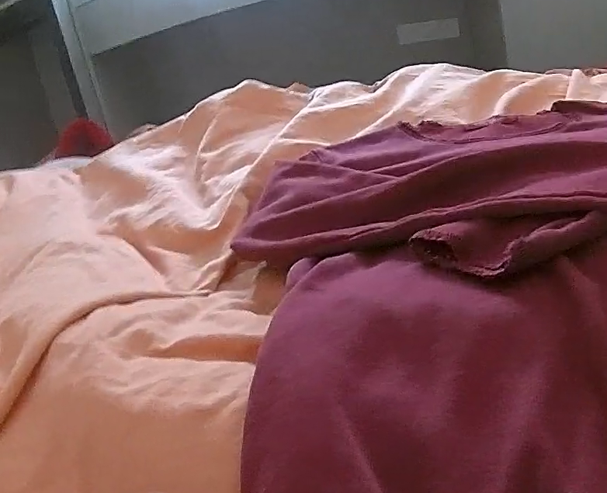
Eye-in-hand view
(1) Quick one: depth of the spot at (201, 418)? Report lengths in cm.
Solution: 23.2 cm or so.
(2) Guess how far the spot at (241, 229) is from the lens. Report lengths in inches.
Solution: 18.5 in from the camera.
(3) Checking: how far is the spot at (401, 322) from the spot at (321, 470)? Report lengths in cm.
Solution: About 8.7 cm.
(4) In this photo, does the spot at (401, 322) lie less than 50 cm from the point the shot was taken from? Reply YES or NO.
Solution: YES.
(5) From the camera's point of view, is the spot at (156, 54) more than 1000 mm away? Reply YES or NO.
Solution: YES.
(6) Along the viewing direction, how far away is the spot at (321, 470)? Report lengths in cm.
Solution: Looks like 19.0 cm.
